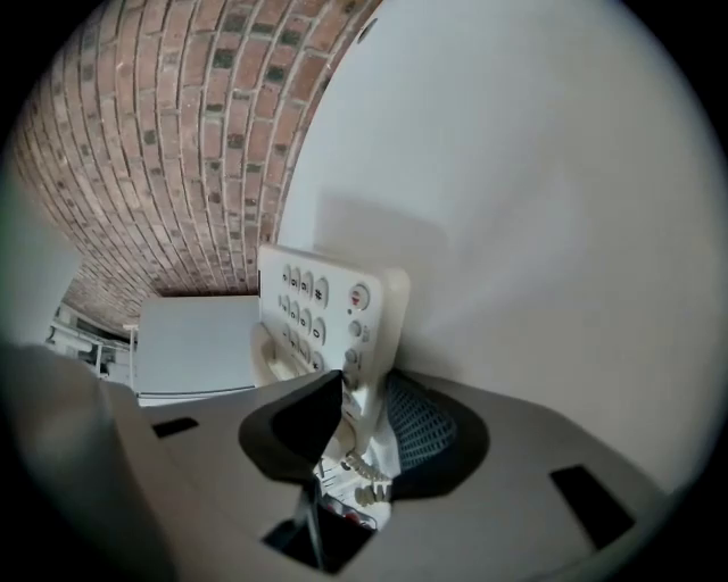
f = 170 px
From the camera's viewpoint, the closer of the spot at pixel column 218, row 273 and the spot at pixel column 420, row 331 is the spot at pixel column 420, row 331.
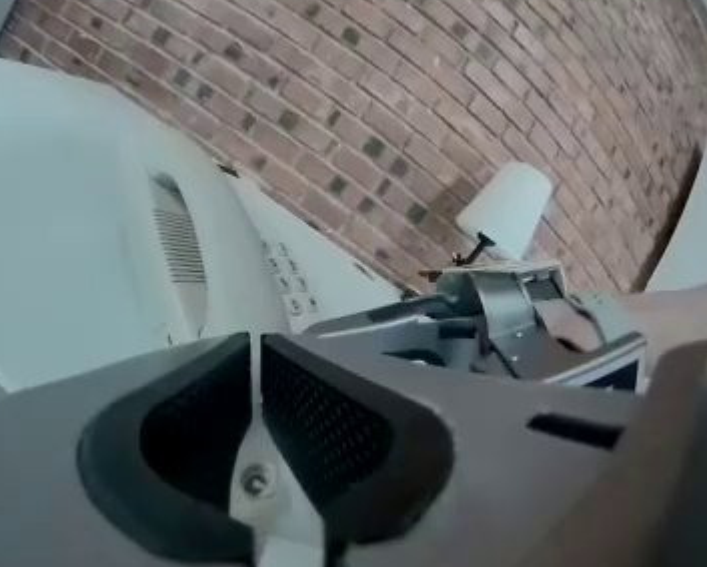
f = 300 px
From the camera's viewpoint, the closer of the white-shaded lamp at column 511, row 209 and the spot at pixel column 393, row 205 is the white-shaded lamp at column 511, row 209.
